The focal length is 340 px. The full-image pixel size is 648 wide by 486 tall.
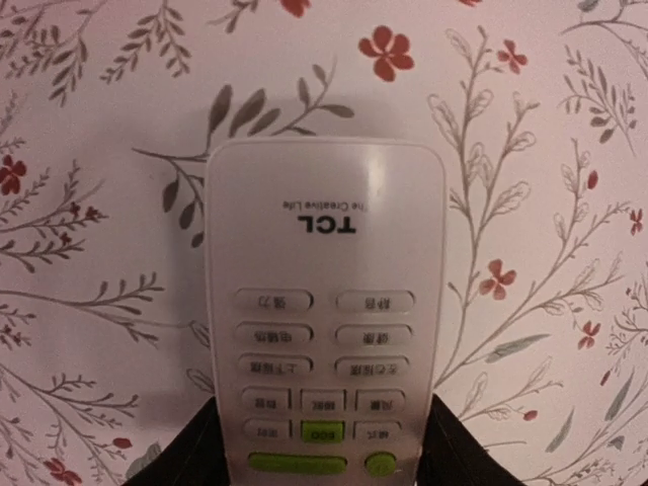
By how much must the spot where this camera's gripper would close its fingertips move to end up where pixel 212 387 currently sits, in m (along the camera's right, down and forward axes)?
(-0.035, -0.006, 0.006)

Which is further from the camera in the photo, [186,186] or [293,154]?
[186,186]

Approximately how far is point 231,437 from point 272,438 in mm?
11

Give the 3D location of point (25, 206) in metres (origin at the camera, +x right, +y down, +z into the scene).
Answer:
(-0.097, -0.010, 0.085)

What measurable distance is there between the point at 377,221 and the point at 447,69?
59mm

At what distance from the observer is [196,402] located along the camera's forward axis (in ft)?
0.325

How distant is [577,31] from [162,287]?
0.177 metres

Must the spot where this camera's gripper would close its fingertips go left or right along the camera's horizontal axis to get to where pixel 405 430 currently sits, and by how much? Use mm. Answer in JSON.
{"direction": "right", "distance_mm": 20}

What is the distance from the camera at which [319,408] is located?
0.073 meters

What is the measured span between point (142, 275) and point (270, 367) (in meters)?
0.049

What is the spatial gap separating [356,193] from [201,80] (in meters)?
0.056

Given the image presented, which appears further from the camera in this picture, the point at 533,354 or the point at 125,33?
the point at 533,354

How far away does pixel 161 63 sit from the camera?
0.084m

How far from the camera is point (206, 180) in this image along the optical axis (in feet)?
0.231

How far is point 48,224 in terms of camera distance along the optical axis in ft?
0.284

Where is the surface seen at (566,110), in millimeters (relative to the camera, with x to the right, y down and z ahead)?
(89, -46, 98)

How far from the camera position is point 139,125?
0.086m

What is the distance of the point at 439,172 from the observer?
7.0 centimetres

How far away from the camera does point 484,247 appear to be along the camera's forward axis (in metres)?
0.101

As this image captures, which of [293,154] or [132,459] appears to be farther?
[132,459]

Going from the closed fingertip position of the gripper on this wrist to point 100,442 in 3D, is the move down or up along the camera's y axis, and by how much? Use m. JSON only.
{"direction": "down", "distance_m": 0.026}

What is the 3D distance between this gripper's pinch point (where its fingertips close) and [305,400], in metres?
0.025

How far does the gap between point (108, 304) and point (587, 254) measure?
0.558 feet

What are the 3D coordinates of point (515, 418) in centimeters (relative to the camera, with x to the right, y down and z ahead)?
(8.0, 7.4, 11.4)

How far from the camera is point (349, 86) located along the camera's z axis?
91 millimetres
